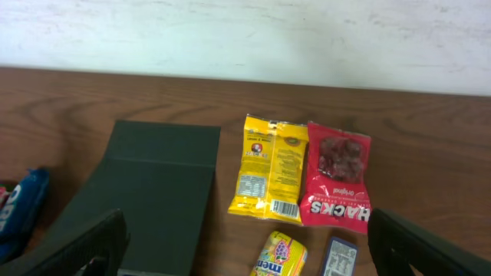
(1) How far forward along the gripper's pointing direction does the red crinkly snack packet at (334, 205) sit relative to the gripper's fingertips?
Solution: 22.7 cm ahead.
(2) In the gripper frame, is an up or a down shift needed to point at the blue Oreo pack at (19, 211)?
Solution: In the gripper's frame, pointing straight at the blue Oreo pack at (19, 211) requires the gripper to move down.
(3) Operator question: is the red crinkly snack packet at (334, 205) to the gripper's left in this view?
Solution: No
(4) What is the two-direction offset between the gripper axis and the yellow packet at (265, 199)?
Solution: To center the yellow packet at (265, 199) on the tool axis, the gripper moves 3.1 cm to the right and 17.0 cm down.
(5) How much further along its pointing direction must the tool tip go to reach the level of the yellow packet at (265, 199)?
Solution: Looks like 22.9 cm.
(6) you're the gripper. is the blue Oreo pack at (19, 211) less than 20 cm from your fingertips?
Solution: No
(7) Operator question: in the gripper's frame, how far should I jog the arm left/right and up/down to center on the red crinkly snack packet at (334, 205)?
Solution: The sideways and vertical offset from the gripper's axis to the red crinkly snack packet at (334, 205) is 13.7 cm to the right and 17.9 cm down.
